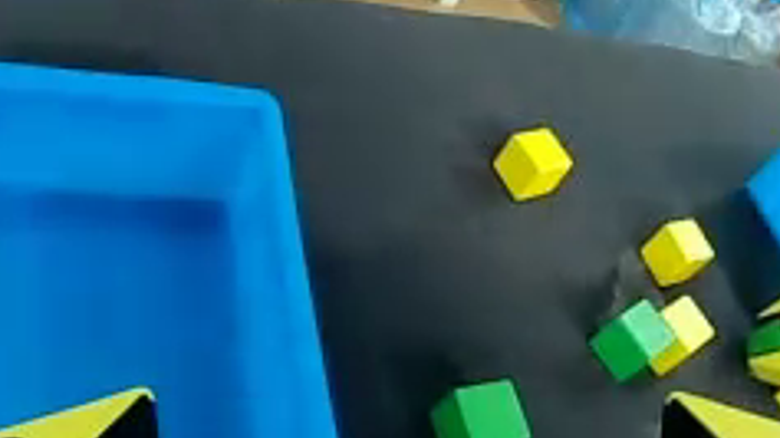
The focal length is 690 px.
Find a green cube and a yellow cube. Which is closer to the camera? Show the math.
Green cube: pixel (482, 423), depth ≈ 28.1 cm
Yellow cube: pixel (531, 166), depth ≈ 41.0 cm
Compare the depths: 28.1 < 41.0
Closer to the camera: green cube
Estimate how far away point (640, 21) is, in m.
1.85
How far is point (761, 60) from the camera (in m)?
1.82
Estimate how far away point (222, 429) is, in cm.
26.0
